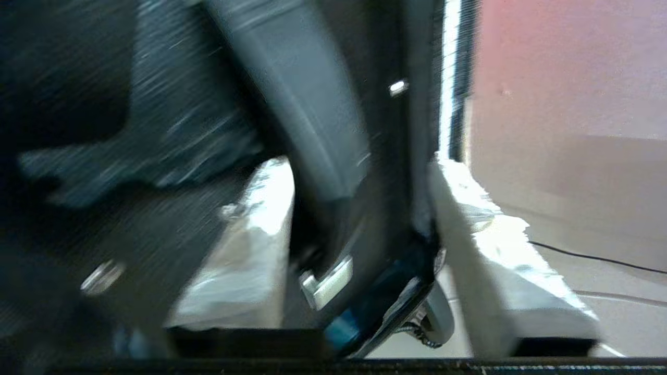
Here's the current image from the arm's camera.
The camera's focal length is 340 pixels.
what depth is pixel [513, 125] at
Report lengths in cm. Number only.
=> 37.0
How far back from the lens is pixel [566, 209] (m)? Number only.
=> 0.398
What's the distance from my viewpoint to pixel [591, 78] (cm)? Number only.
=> 28.3
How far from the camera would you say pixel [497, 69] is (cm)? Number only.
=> 33.7
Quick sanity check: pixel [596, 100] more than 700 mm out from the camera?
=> No.
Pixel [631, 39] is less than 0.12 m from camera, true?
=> No.
